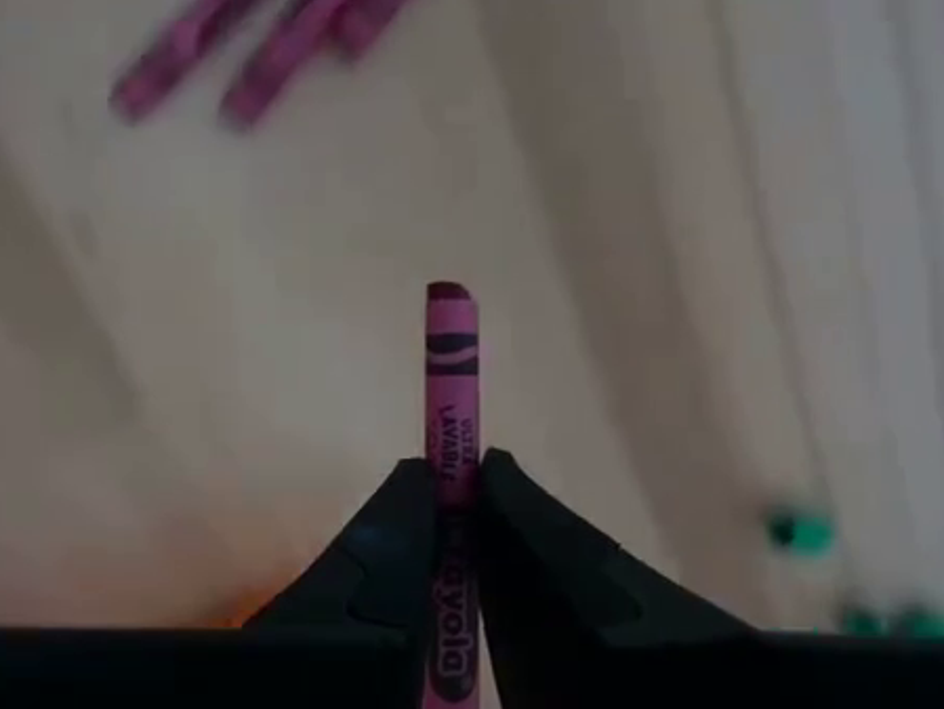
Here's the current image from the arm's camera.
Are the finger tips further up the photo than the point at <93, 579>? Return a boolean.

True.

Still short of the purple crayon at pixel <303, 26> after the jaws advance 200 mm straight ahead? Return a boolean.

false

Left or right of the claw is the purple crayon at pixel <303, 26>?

My answer: left.

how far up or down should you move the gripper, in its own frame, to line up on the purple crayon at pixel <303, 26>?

Shift 73 mm up.

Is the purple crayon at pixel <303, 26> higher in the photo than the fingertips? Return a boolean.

True.

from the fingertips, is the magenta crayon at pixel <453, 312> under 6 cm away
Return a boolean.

true

